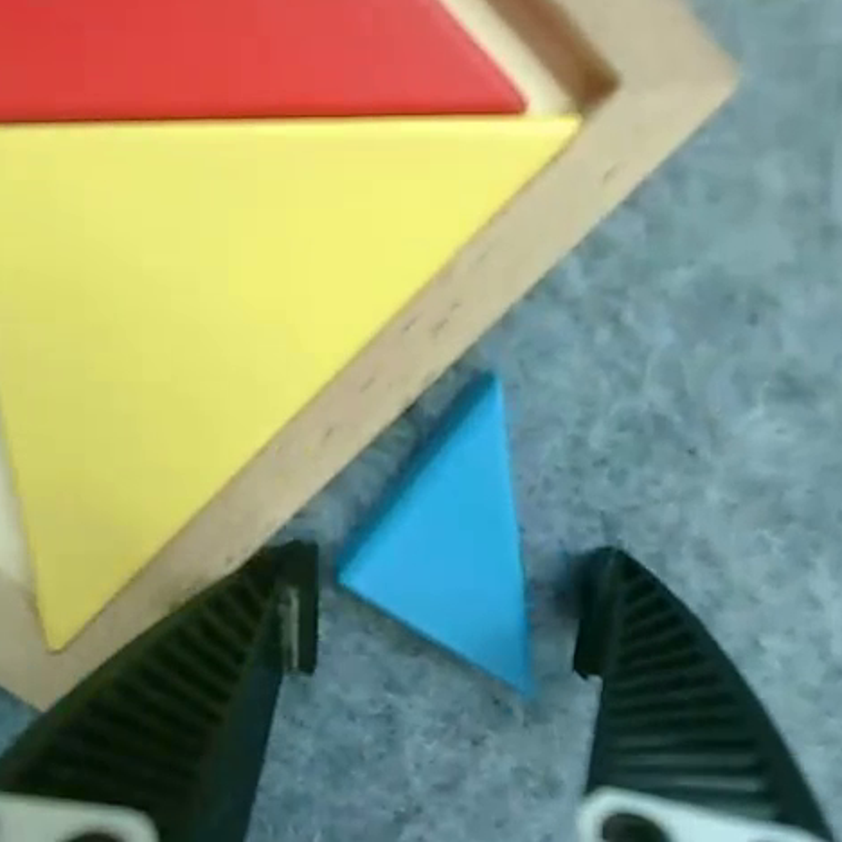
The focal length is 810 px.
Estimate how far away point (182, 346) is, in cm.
9.4
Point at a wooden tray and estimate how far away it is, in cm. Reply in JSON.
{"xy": [630, 121], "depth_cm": 8.5}
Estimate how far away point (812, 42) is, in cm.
9.1
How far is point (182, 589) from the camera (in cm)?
10.7
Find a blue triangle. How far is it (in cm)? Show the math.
Position in the image: (452, 528)
Opposite edges: (341, 556), (518, 534)
Size in the image = sqrt((518 - 341)^2 + (556 - 534)^2) = 178 px
Actual size: about 2.3 cm
Depth = focal length * actual size / size in the image = 810 * 2.3 / 178 = 10.5 cm
